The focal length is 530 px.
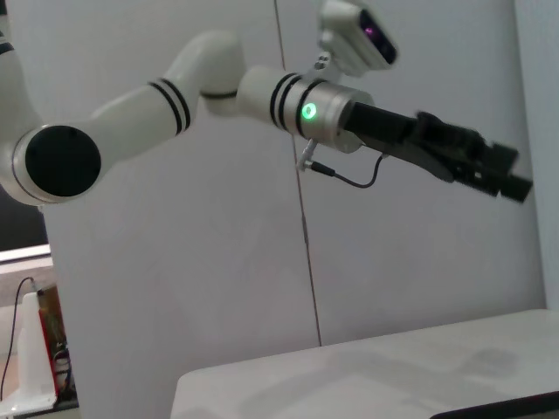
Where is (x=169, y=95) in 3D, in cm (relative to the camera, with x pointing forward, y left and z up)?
(50.5, 11.1, 11.0)

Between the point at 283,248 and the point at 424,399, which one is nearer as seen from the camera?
the point at 424,399

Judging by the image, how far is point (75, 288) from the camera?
815mm

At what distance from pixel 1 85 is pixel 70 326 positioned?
500mm

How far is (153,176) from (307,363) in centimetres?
35.9

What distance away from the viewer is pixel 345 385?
2.192ft

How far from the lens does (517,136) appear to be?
0.829 metres

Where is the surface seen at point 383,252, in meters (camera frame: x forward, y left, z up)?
(0.842, -0.155, -0.066)

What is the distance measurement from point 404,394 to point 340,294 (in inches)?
9.41

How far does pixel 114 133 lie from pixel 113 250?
0.390m

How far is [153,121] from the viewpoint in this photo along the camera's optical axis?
0.492 meters

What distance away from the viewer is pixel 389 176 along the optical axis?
2.719 feet

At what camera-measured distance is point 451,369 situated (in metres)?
0.679

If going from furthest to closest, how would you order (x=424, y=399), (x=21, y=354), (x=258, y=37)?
(x=21, y=354) → (x=258, y=37) → (x=424, y=399)

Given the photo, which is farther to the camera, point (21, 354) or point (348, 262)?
point (21, 354)

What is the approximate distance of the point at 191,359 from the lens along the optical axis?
833 millimetres

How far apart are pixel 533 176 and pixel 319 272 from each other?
0.361m

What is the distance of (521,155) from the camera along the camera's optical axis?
0.830 meters

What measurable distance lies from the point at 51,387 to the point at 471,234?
1.700 m

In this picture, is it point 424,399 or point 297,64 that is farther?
point 297,64

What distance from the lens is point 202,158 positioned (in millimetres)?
807

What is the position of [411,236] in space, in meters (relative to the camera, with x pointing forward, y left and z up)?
(0.842, -0.201, -0.040)

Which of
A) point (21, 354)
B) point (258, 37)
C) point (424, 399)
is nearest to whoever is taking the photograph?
point (424, 399)
